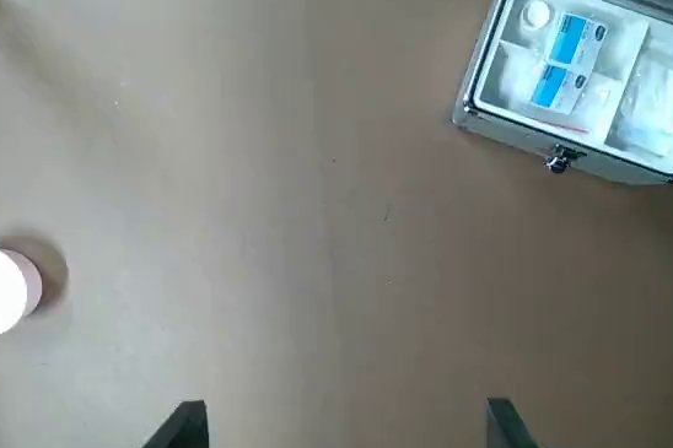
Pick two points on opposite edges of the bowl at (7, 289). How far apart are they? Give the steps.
True span ≈ 10.2 cm
Edge pixels: (12, 251), (12, 327)
Span in the image = 327 - 251 = 76 px
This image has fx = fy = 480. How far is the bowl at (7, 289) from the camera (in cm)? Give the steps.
Distance = focal length · true span / span in the image = 480 · 10.2 / 76 = 64.4 cm
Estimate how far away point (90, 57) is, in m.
0.622
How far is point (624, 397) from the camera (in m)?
0.631
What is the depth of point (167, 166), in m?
0.631
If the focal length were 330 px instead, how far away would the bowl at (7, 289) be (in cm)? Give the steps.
Distance = focal length · true span / span in the image = 330 · 10.2 / 76 = 44.3 cm
